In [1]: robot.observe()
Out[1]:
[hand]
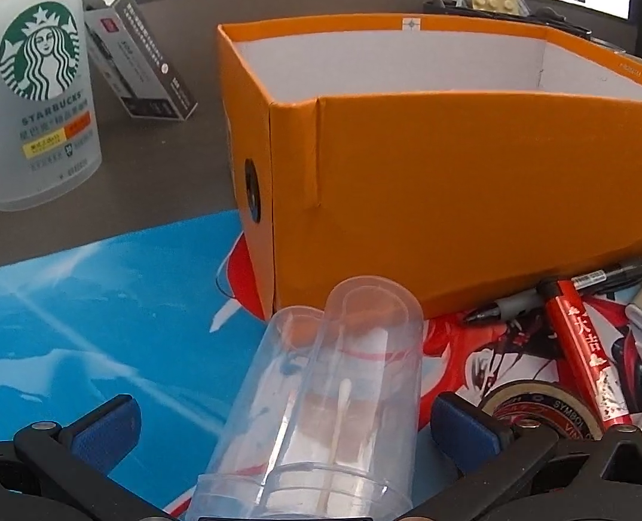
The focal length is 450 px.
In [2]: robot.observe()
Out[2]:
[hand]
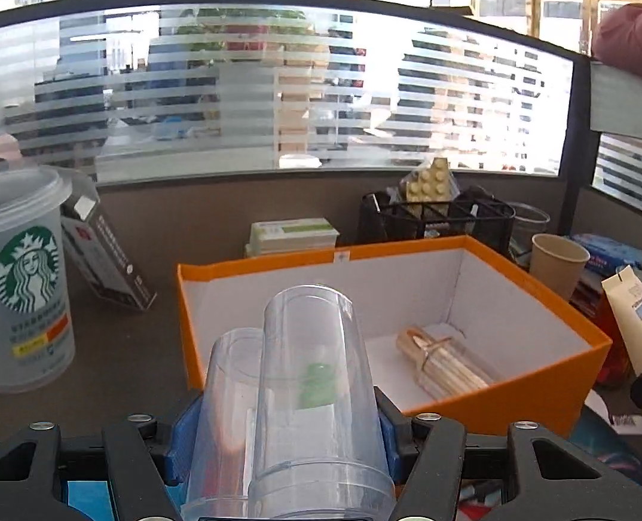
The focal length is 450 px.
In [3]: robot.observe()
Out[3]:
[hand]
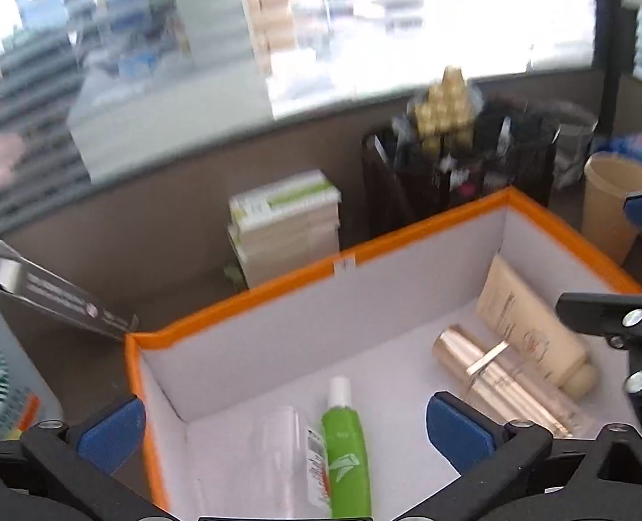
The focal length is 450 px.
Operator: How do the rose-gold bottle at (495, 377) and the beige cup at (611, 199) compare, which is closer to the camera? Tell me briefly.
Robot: The rose-gold bottle is closest.
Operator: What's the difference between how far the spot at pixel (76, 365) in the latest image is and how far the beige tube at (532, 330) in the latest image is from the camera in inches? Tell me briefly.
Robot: Something like 3.2 inches.
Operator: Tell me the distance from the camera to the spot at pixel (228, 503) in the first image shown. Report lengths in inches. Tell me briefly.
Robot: 3.5 inches.
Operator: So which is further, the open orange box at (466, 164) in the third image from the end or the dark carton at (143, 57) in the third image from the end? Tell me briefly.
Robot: The dark carton, I'd say.
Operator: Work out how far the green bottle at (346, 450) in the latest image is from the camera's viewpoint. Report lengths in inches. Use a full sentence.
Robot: The green bottle at (346, 450) in the latest image sits about 10.3 inches away.
